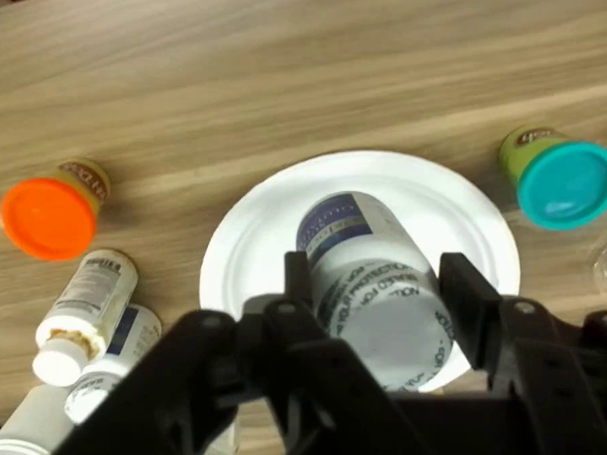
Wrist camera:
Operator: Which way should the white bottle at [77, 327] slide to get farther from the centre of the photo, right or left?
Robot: left
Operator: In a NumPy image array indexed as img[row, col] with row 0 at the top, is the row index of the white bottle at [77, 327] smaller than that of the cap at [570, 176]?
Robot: no
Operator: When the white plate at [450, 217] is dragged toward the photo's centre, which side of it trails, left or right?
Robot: right
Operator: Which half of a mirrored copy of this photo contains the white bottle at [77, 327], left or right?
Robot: right
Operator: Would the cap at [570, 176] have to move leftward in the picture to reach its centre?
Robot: yes
